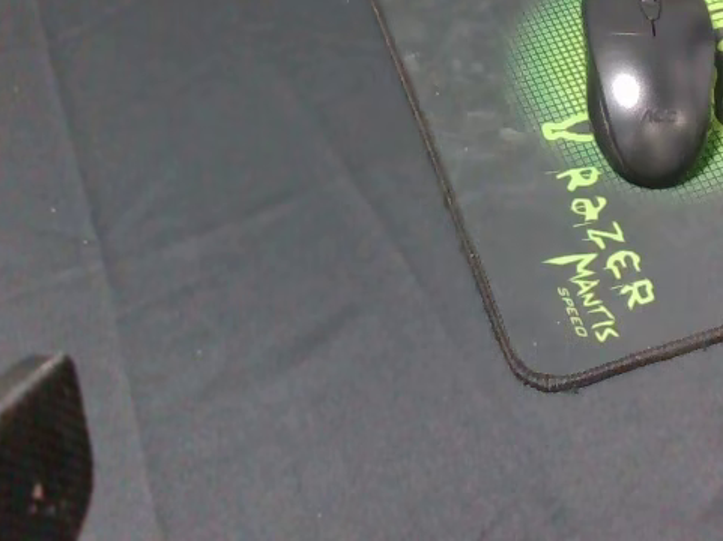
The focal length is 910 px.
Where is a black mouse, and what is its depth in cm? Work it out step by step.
Pixel: (651, 44)
Endpoints: (587, 85), (715, 79)
Size in the image = sqrt((715 - 587)**2 + (85 - 79)**2) = 128 px
Real size ~ 5.4 cm
Distance from the camera = focal length * real size / size in the image = 910 * 5.4 / 128 = 38.4 cm
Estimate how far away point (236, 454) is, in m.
0.352
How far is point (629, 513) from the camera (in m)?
0.335
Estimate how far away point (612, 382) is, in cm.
36.0
